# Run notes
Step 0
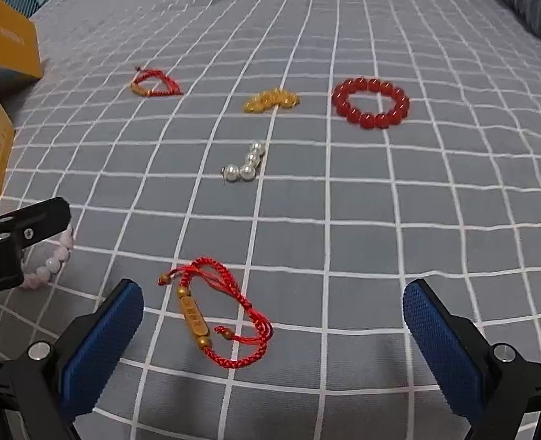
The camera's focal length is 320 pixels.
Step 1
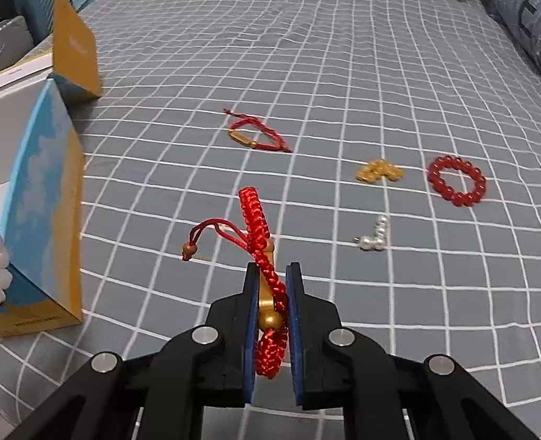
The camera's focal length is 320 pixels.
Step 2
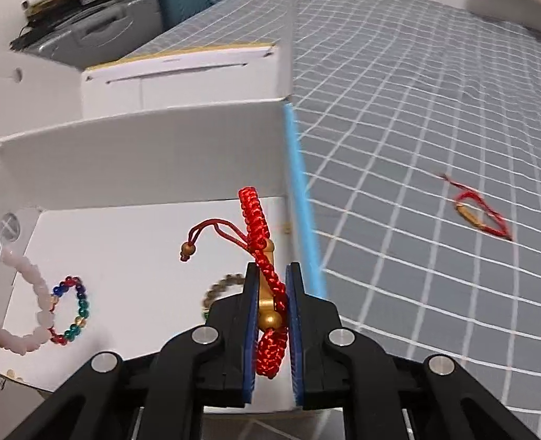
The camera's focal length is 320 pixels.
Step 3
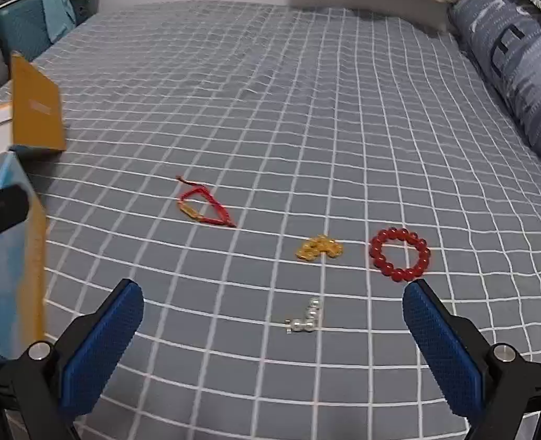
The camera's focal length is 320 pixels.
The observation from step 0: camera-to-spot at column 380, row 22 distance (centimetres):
40.7
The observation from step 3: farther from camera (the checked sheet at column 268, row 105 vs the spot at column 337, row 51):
spot at column 337, row 51
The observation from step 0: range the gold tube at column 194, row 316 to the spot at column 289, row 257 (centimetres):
6.9
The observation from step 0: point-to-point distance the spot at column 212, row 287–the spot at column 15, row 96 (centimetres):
50.9
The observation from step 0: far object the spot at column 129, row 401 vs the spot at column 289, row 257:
spot at column 289, row 257
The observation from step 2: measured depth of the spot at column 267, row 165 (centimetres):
30.8
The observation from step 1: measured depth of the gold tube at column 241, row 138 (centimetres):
36.3
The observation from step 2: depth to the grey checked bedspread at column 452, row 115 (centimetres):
46.3
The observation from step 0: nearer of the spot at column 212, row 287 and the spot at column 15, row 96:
spot at column 212, row 287
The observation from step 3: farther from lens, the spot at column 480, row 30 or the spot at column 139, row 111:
spot at column 480, row 30
